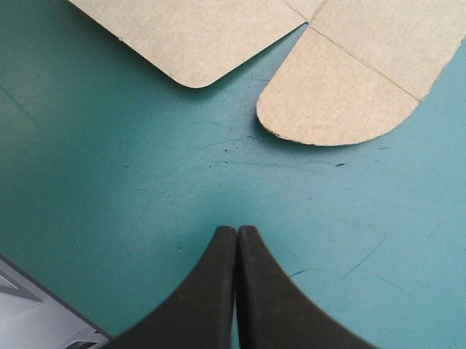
**the box at pixel (342, 94) less than 10 cm from the end effector fingertips
(yes/no)**
No

